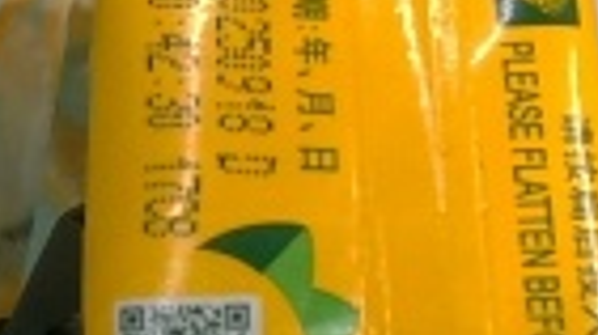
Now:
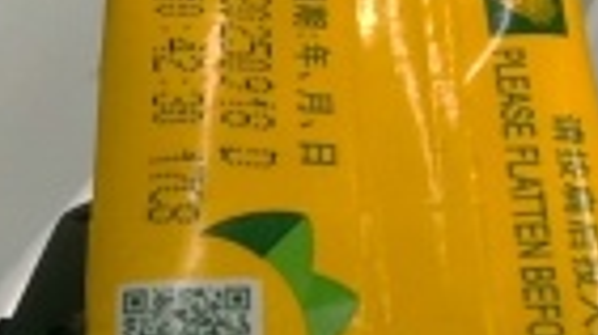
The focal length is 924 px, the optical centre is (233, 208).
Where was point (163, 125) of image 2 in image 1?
moved
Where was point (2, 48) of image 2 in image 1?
out of view
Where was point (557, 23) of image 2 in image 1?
moved
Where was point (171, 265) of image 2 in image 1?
moved
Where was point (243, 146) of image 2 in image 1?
moved
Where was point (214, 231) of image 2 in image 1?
moved
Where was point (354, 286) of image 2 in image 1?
moved
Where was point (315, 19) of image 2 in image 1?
moved
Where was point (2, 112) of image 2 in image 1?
out of view
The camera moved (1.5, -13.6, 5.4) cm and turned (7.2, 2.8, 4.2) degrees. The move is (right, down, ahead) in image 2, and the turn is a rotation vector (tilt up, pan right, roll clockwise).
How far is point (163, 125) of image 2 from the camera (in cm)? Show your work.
Same point in image 1: it moved, so can't triangulate
Depth by eye ≈ 7.7 cm
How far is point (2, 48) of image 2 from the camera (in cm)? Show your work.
Same point in image 1: out of view, so can't triangulate
Depth by eye ≈ 26.8 cm
